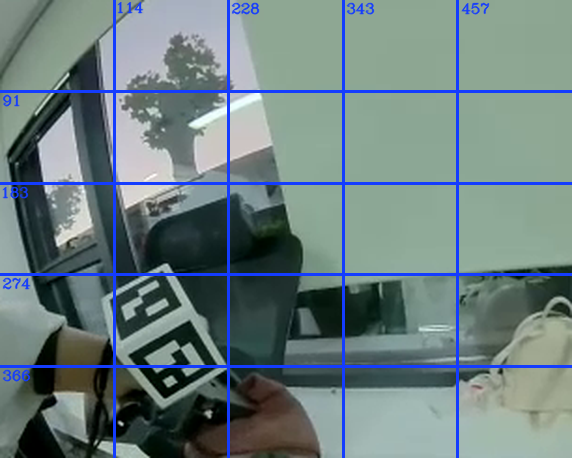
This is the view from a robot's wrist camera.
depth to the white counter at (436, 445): 18.7 inches
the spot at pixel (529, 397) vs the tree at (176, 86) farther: The tree at (176, 86)
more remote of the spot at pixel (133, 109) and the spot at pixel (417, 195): The spot at pixel (133, 109)
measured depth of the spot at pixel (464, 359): 29.5 inches
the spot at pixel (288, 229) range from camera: 30.6 inches
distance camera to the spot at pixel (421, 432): 20.8 inches
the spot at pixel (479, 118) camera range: 23.0 inches
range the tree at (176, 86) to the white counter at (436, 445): 53.7 inches
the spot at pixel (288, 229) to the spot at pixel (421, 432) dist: 24.9 inches
